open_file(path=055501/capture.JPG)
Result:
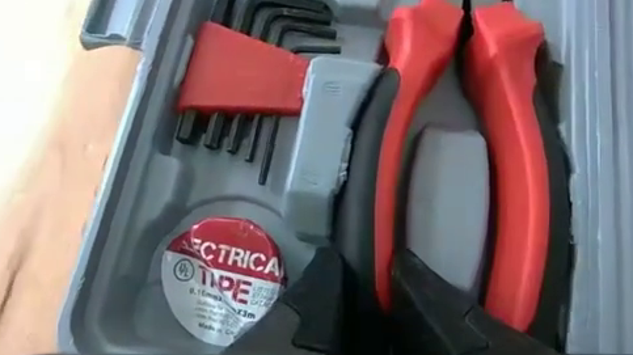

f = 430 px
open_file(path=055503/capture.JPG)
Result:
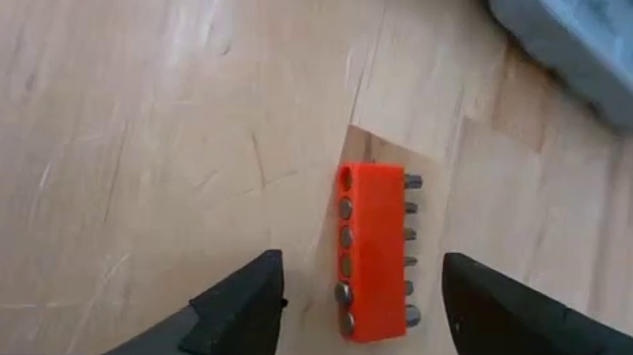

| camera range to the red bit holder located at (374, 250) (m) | 0.112 |
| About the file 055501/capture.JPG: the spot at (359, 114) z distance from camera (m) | 0.112 |
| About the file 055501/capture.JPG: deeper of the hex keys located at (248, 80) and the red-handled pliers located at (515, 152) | hex keys |
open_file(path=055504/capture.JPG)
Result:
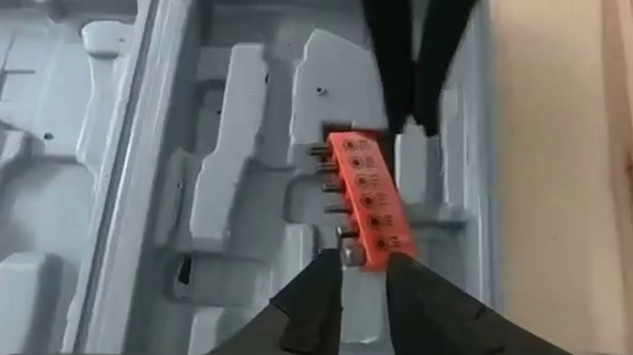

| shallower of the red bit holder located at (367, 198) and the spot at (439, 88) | spot at (439, 88) |
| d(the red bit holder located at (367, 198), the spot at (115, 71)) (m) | 0.111 |
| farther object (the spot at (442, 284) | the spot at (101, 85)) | spot at (101, 85) |
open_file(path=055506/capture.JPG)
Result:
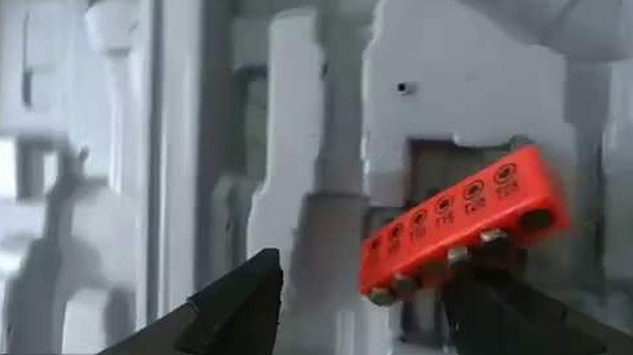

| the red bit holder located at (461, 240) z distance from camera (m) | 0.086 |
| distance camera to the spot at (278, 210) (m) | 0.117 |
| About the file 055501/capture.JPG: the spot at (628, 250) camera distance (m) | 0.100 |
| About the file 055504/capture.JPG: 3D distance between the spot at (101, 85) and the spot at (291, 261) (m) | 0.103 |
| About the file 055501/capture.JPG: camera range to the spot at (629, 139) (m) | 0.109 |
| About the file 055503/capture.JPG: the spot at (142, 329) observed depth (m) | 0.092 |
